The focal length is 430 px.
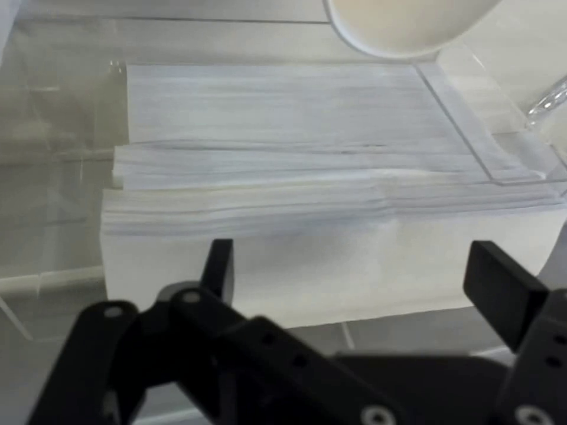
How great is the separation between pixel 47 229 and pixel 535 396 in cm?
32.5

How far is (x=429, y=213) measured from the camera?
21.0cm

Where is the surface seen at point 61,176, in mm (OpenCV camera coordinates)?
(-172, -28, 330)

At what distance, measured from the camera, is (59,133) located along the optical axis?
31.4 centimetres

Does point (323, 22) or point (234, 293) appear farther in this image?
point (323, 22)

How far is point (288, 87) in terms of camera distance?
0.29 m

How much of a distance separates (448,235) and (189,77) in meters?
0.18

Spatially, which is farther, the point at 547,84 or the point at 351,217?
the point at 547,84

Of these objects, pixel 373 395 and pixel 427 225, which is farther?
pixel 427 225

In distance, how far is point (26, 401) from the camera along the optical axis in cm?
26.7

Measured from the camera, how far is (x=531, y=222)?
0.23 metres

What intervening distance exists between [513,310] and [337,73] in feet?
0.73

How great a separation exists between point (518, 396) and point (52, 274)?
0.31 metres

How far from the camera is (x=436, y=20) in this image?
0.20m

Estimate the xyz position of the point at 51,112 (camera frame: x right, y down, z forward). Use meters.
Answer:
(-0.164, -0.071, 0.300)

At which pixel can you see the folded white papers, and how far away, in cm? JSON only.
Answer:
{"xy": [312, 265], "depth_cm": 20.8}

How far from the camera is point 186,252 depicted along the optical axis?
179mm

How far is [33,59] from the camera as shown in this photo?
0.27 meters
